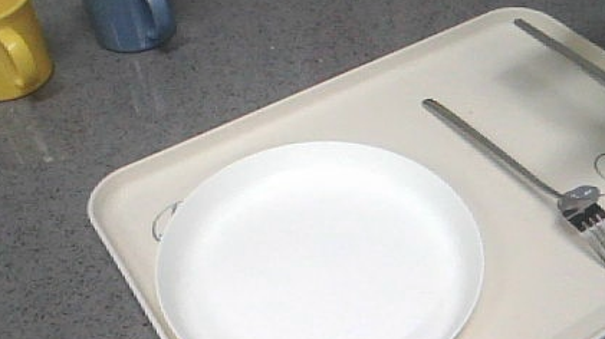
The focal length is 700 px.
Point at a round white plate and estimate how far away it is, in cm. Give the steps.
Location: (322, 262)
Opposite edges: (157, 270), (482, 270)
Size in pixels = 482 - 157 = 325 px
True size ≈ 18.1 cm
Depth = focal length × true size / size in pixels = 700 × 18.1 / 325 = 39.0 cm
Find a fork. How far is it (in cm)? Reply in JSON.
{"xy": [581, 207], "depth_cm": 41.7}
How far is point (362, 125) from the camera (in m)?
0.494
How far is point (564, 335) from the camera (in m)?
0.376
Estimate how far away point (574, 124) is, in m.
0.485
